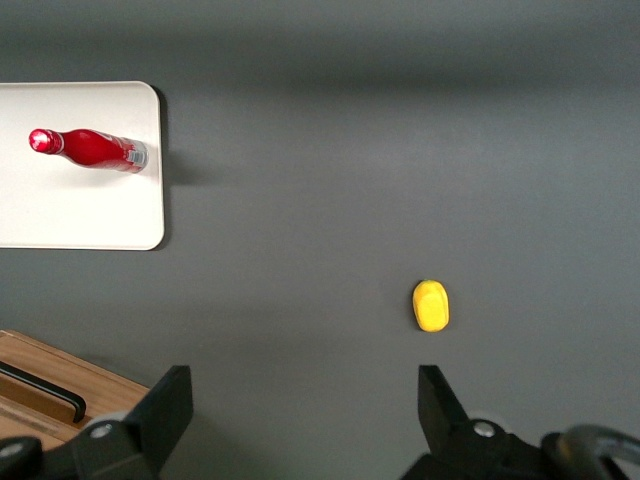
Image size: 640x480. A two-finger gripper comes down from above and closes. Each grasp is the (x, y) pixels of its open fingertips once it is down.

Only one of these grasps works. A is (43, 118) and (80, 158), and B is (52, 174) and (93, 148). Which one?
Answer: A

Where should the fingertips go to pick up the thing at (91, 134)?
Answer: [[59, 170], [69, 120]]

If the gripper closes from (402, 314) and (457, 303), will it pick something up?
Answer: Yes

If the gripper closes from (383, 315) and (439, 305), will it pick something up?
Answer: No

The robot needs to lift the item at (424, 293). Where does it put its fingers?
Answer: [[406, 303], [451, 302]]

